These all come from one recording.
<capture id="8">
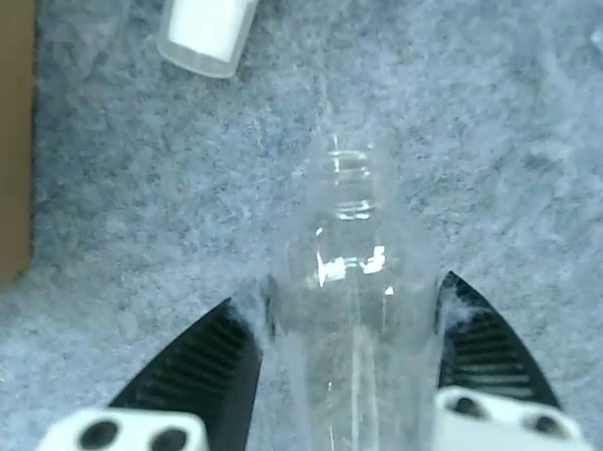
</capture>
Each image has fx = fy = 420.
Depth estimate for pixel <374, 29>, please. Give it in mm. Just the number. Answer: 101
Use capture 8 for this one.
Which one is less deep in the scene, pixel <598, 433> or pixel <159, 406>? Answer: pixel <159, 406>
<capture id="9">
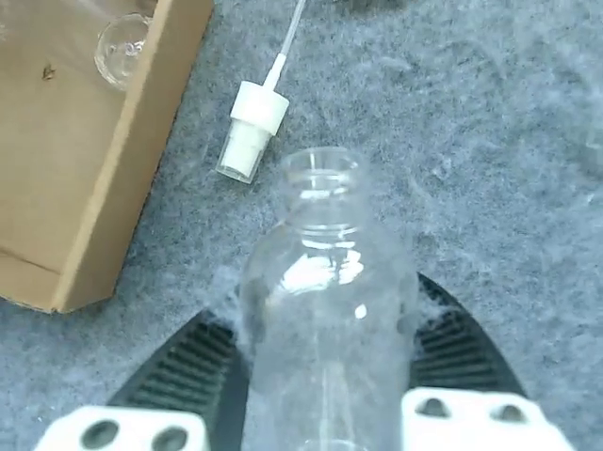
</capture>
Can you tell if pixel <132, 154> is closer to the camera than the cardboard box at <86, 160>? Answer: Yes
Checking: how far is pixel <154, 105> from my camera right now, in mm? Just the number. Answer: 174
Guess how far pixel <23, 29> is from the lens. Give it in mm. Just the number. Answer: 213
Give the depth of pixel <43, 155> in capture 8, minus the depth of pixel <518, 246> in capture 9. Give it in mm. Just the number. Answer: -70
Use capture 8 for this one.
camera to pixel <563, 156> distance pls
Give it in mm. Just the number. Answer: 115
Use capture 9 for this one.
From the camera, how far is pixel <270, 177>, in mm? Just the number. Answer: 201
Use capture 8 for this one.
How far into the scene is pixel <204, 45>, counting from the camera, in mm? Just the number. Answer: 90
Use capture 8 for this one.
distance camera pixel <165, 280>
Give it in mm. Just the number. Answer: 139
